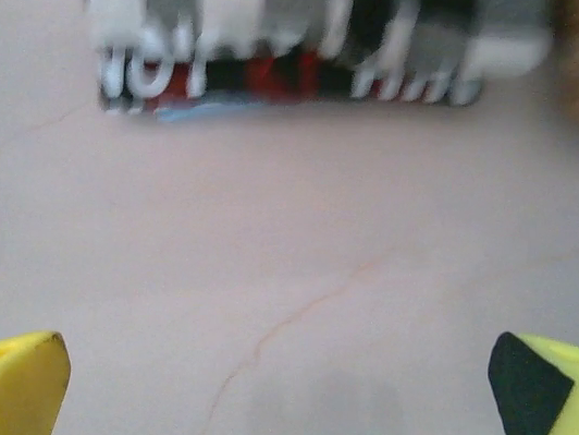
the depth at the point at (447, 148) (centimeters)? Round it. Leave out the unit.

29

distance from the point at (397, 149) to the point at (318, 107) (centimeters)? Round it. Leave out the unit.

7

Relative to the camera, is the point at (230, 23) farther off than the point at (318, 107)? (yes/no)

no

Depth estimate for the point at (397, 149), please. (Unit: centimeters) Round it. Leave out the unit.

30

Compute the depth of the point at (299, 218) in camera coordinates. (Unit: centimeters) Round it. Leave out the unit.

29

